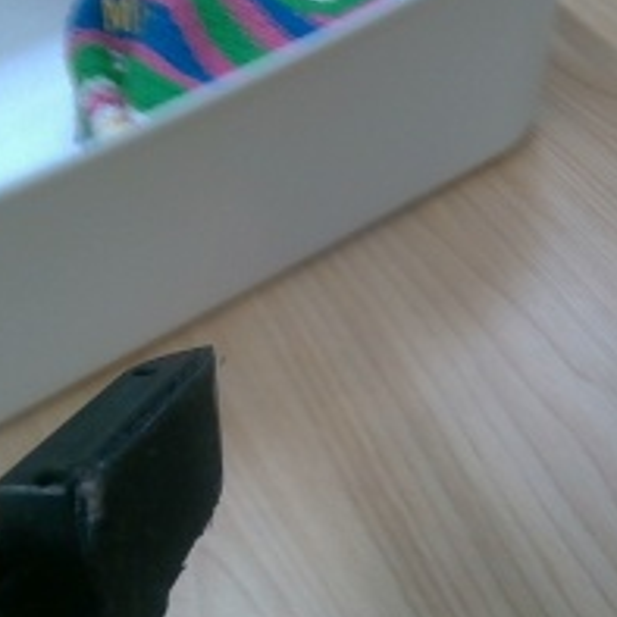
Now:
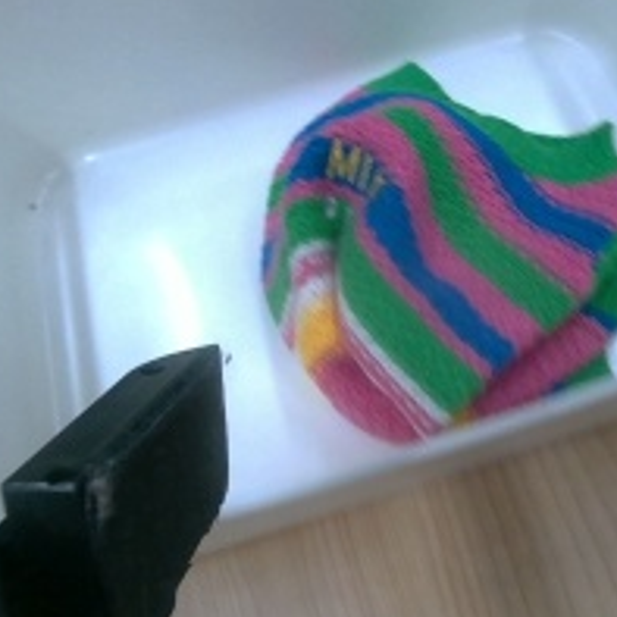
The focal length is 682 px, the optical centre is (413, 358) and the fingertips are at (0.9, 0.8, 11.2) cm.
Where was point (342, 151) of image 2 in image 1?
[113, 0]
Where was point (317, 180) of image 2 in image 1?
[97, 31]
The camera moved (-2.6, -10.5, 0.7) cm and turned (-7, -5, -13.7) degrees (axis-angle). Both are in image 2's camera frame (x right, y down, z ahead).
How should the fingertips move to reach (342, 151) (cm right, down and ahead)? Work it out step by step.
In image 1: (113, 0)
Lens distortion: small
Without the rotation = (113, 0) rotated by (7, 5, 13.7) degrees = (267, -160)
Disparity in y = -160 - 151 = -311 px
Pixels from centre = -160 - 358 = -518 px
Depth = (focal length * move down - pixels from centre * move ahead) / disparity = (682 * (-10.5) - (-518) * 0.7) / (-311) = (-7161 - (-362.6)) / (-311) = -6798.4 / (-311) = 21.9 cm
Right of the camera = (x - centre x) * depth / focal length = (342 - 413) * 21.9 / 682 = -2.3 cm
Down from the camera = (y - centre y) * depth / focal length = (151 - 358) * 21.9 / 682 = -6.6 cm
Offset = (right, down, depth) - fingertips = (-2.3, -6.6, 21.9) - (0.9, 0.8, 11.2) = (-3.2, -7.4, 10.7) cm
If I closed now, would that point be between the fingertips? no
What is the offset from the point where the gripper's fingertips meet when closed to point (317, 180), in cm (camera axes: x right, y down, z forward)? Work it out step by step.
In image 1: (97, 31)
Lens distortion: small
Without the rotation = (97, 31) rotated by (7, 5, 13.7) degrees = (244, -129)
Disparity in y = -129 - 180 = -309 px
Pixels from centre = -129 - 358 = -487 px
Depth = (focal length * move down - pixels from centre * move ahead) / disparity = (682 * (-10.5) - (-487) * 0.7) / (-309) = (-7161 - (-340.9)) / (-309) = -6820.1 / (-309) = 22.1 cm
Right of the camera = (x - centre x) * depth / focal length = (317 - 413) * 22.1 / 682 = -3.1 cm
Down from the camera = (y - centre y) * depth / focal length = (180 - 358) * 22.1 / 682 = -5.8 cm
Offset = (right, down, depth) - fingertips = (-3.1, -5.8, 22.1) - (0.9, 0.8, 11.2) = (-4.0, -6.6, 10.9) cm
If I closed now, would that point be between the fingertips? no
